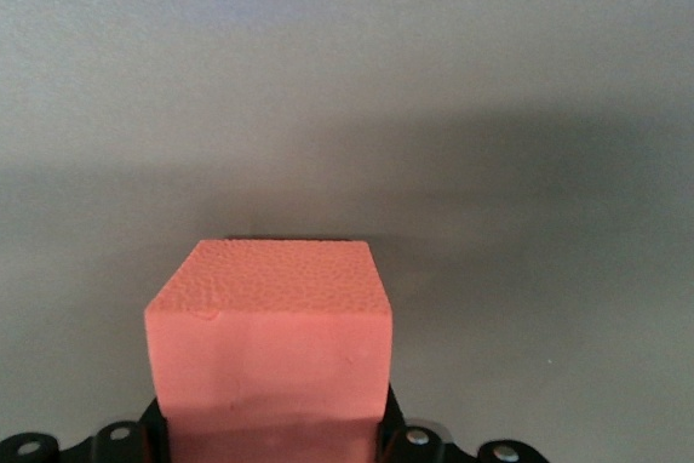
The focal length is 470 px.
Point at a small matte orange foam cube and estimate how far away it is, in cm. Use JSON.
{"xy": [270, 332], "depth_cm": 10.9}
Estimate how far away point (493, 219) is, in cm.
17.2
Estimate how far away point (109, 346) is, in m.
0.184
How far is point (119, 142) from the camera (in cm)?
15.8
